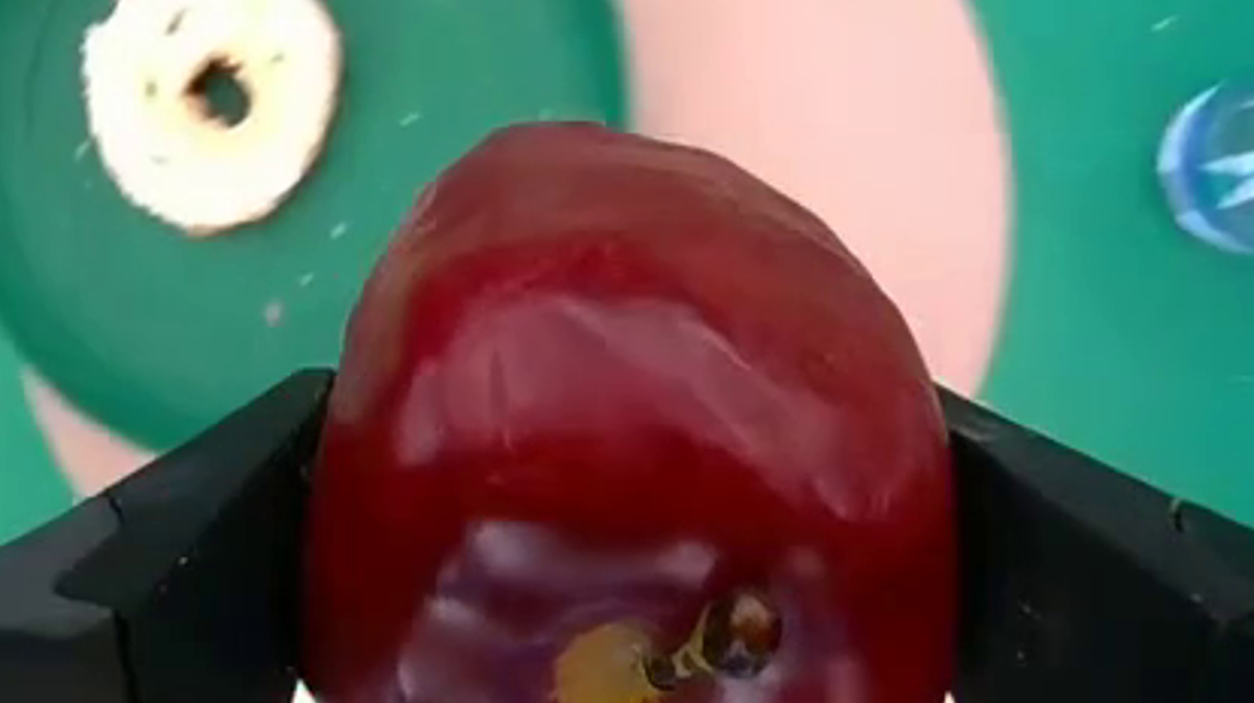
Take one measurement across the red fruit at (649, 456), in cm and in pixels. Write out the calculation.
Real span ≈ 5.2 cm
Edges: (319, 456), (946, 456)
Apparent span = 946 − 319 = 627 px
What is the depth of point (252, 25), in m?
0.353
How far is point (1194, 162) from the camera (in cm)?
32.2
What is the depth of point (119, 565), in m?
0.064
